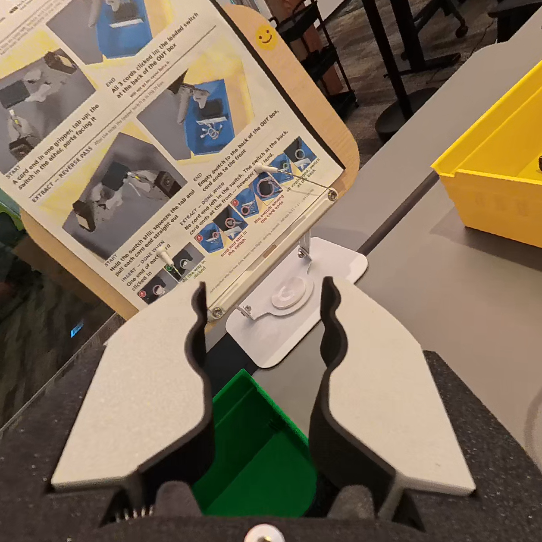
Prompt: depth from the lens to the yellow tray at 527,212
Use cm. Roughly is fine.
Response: 35 cm

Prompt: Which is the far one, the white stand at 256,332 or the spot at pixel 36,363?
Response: the spot at pixel 36,363

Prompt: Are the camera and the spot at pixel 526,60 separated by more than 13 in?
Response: yep

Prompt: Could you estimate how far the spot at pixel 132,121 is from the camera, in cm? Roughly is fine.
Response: 37 cm

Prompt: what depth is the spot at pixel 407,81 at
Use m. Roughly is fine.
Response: 2.50 m

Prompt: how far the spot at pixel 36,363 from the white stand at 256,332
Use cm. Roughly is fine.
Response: 339 cm

